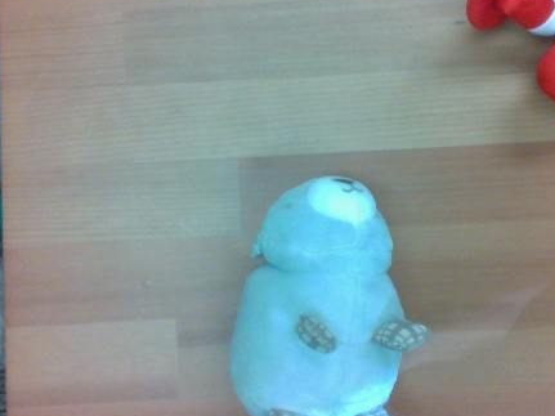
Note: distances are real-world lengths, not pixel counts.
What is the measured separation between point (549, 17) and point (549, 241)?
11.9 cm

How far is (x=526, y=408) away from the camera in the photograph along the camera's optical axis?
1.389ft

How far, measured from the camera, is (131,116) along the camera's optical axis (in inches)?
16.97

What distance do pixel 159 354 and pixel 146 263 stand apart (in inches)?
1.95

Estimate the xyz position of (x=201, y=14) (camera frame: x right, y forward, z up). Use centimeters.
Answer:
(-4.2, 42.9, 10.7)

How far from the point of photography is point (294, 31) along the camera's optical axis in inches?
16.83

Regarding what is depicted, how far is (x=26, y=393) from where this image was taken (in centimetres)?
43.4

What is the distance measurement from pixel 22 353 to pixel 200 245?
0.11 m

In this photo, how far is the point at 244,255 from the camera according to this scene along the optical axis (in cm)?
42.9

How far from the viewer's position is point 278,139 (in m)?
0.43

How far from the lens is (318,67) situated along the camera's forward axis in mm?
427

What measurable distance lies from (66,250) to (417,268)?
192mm

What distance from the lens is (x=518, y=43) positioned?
1.385 feet

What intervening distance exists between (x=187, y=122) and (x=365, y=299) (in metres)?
0.14

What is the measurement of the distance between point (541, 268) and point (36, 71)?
0.30 m

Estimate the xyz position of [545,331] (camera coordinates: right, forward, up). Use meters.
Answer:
(0.144, 0.422, -0.066)

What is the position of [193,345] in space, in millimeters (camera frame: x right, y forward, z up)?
(-45, 430, -74)

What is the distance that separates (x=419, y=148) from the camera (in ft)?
1.39
